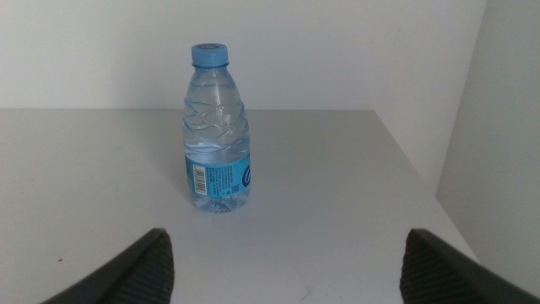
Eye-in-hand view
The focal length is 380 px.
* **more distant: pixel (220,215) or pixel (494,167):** pixel (494,167)
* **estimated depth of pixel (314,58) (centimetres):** 62.8
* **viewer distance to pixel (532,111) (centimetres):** 50.5
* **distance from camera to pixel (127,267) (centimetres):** 8.9
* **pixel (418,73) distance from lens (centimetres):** 65.0
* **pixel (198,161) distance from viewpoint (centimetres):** 36.2
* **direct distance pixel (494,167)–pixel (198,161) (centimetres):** 47.2
